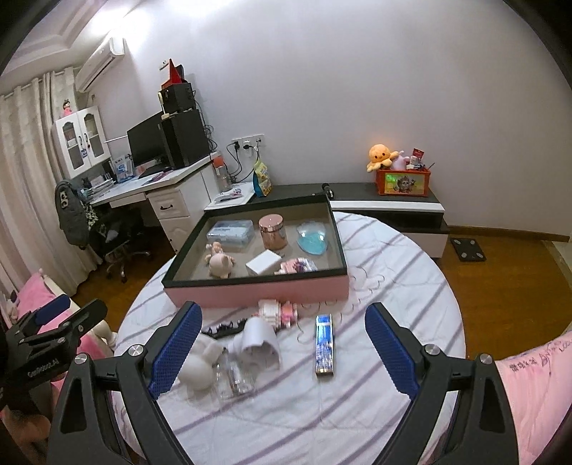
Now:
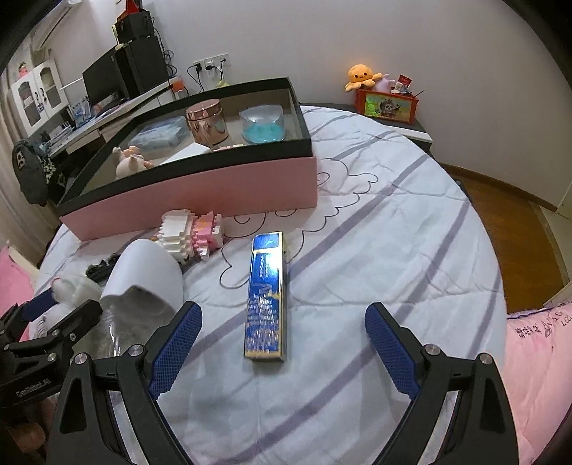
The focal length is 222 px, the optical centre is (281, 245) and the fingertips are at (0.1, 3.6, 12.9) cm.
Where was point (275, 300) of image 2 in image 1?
[329, 347]
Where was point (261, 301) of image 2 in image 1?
[323, 348]
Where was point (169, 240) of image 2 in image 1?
[269, 317]
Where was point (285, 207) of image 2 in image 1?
[330, 299]
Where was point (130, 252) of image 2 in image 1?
[253, 324]
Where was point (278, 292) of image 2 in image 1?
[331, 343]
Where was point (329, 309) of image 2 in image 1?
[354, 351]
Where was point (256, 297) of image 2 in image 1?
[320, 346]
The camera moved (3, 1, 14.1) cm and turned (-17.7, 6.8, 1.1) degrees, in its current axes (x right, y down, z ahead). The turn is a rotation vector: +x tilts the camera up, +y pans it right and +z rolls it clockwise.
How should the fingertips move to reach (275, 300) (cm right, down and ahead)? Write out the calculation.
Match in image 1: (329, 347)
Lens distortion: too large to triangulate
Depth ≈ 11.5 cm
Right of the camera = (x - centre x) * depth / focal length = (275 - 281) * 11.5 / 222 = -0.3 cm
Down from the camera = (y - centre y) * depth / focal length = (300 - 245) * 11.5 / 222 = 2.8 cm
Offset = (right, down, depth) - fingertips = (-0.3, 2.8, 11.5) - (0.1, 3.6, 12.9) = (-0.4, -0.8, -1.4) cm
Between the fingers? maybe
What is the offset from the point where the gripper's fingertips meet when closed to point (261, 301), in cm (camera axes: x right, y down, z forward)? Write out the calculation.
Match in image 1: (323, 348)
Lens distortion: too large to triangulate
Depth ≈ 11.6 cm
Right of the camera = (x - centre x) * depth / focal length = (261 - 281) * 11.6 / 222 = -1.0 cm
Down from the camera = (y - centre y) * depth / focal length = (301 - 245) * 11.6 / 222 = 2.9 cm
Offset = (right, down, depth) - fingertips = (-1.0, 2.9, 11.6) - (0.1, 3.6, 12.9) = (-1.1, -0.7, -1.3) cm
Between the fingers? yes
